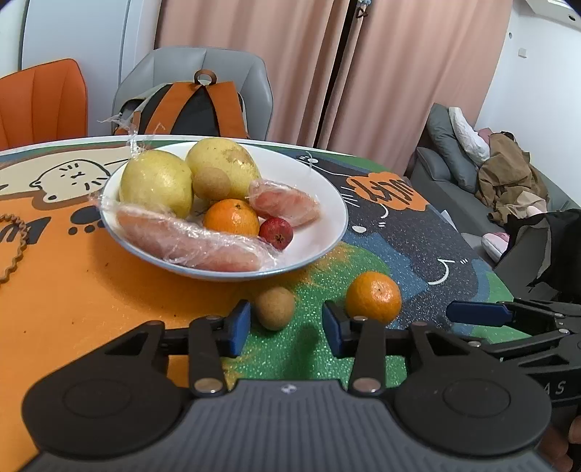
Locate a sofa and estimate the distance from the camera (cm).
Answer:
[472,171], 158.6 cm

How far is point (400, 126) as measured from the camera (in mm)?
1658

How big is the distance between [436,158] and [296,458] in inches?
82.72

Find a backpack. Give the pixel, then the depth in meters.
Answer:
(196,105), 0.594 meters

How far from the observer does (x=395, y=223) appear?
1.036ft

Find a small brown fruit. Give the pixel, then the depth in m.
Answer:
(275,308), 0.153 m

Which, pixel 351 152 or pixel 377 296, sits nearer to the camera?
pixel 377 296

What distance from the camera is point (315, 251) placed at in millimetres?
178

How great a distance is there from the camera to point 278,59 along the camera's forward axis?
1.199 m

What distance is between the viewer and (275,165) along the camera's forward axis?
0.286m

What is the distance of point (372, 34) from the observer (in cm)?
115.1

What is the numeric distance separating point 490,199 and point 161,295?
6.693ft

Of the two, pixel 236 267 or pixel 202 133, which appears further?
pixel 202 133

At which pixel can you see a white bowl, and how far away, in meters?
(327,203), 0.240 meters

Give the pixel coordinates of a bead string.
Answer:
(13,247)

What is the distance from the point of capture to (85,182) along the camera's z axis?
24.3 cm

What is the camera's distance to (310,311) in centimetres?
18.4

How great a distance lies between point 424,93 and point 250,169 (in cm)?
192.5

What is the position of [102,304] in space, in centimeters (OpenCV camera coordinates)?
(-12.2, 4.2, 14.4)

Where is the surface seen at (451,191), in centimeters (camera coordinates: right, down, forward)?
(111.8, -34.5, 157.7)

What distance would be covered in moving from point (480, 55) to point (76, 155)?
2.537m

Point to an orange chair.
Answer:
[44, 102]

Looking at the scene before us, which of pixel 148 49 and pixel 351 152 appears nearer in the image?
pixel 148 49
